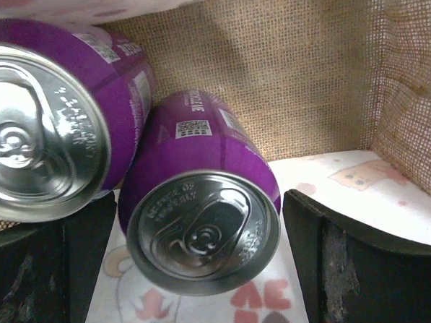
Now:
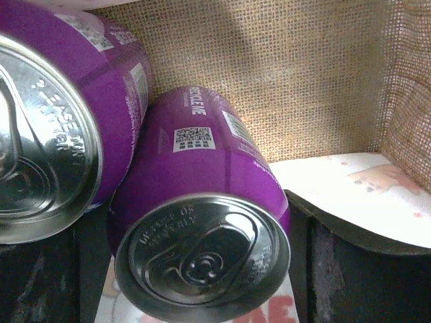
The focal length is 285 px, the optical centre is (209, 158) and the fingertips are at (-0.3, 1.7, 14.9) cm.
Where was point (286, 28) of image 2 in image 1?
[278, 36]
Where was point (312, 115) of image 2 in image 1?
[305, 116]
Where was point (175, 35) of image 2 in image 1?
[176, 45]
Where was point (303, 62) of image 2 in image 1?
[294, 66]
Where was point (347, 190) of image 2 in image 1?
[339, 184]
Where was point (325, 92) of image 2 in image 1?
[316, 93]
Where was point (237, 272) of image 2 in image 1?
[233, 243]
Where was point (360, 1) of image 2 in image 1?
[345, 10]
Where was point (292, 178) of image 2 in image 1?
[290, 174]
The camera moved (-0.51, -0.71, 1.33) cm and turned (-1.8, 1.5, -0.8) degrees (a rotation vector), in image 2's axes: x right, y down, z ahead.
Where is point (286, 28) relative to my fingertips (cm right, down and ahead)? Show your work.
In image 1: (278, 36)
Lens distortion: small, but the shift is too small to rely on once the turn is undone
Estimated depth ≈ 16.2 cm
Right of the camera = (x - centre x) · depth / focal length = (286 - 209) · 16.2 / 285 = 4.4 cm
Down from the camera = (y - centre y) · depth / focal length = (28 - 158) · 16.2 / 285 = -7.4 cm
Offset = (right, down, depth) - fingertips = (4.4, -7.4, 16.2) - (-0.3, 1.7, 14.9) = (4.7, -9.1, 1.3) cm
If I closed now, would that point be between the fingertips? no
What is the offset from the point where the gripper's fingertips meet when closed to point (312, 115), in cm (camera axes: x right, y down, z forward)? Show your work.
In image 1: (305, 116)
Lens distortion: small
Without the rotation = (305, 116) rotated by (1.8, -1.5, 0.8) degrees = (298, 108)
Shift in x = 298 - 312 = -14 px
Pixels from centre = 298 - 209 = 89 px
Depth = (focal length · move right - pixels from centre · move ahead) / shift = (285 · (-0.51) - 89 · 1.33) / (-14) = (-145.35 - 118.37) / (-14) = -263.72 / (-14) = 18.8 cm
Right of the camera = (x - centre x) · depth / focal length = (312 - 209) · 18.8 / 285 = 6.8 cm
Down from the camera = (y - centre y) · depth / focal length = (115 - 158) · 18.8 / 285 = -2.8 cm
Offset = (right, down, depth) - fingertips = (6.8, -2.8, 18.8) - (-0.3, 1.7, 14.9) = (7.1, -4.5, 3.9) cm
If I closed now, would that point be between the fingertips? no
